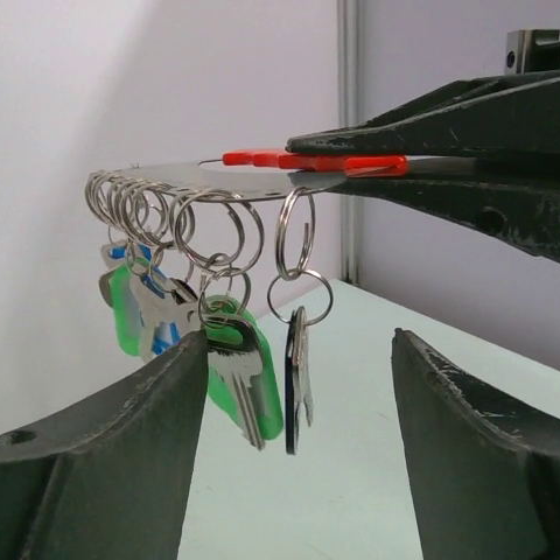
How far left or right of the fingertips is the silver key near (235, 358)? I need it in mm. Left: 19 mm.
